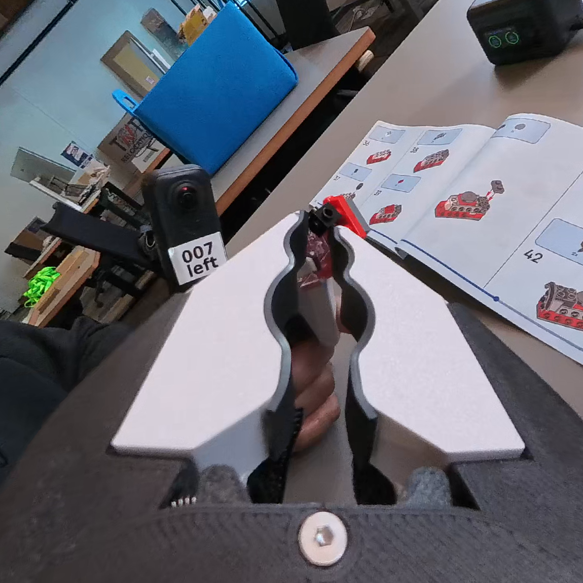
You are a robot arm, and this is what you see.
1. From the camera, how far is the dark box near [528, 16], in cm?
That's 29.3 cm.
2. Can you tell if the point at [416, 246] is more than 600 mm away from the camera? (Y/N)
N
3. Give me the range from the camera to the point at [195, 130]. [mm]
1112 mm.
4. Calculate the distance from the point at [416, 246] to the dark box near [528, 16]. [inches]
I get 8.5 in.
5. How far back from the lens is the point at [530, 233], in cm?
Approximately 23.1 cm.
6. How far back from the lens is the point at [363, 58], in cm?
The point at [363, 58] sits about 108.0 cm away.
